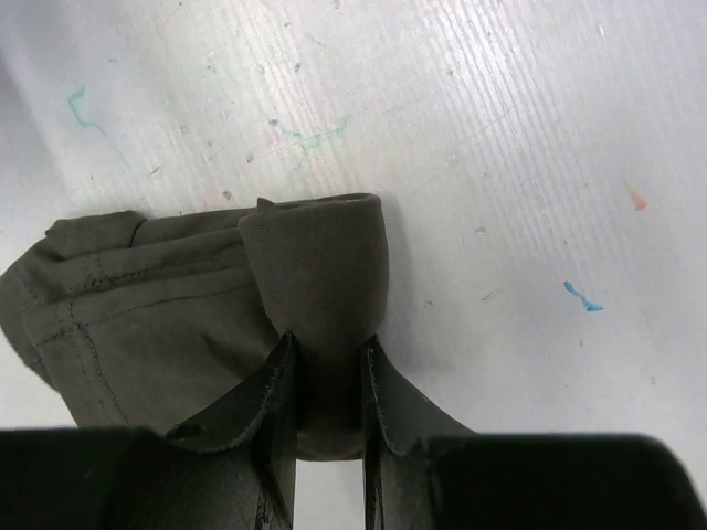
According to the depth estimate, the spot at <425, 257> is 0.155 m from the camera.
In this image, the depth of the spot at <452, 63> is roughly 0.141 m.
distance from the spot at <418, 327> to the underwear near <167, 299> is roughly 0.089 m
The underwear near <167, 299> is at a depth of 0.147 m.
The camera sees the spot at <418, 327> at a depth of 0.160 m.
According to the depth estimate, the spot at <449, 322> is 0.158 m from the camera.
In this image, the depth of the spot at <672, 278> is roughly 0.146 m.
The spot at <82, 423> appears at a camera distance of 0.164 m.
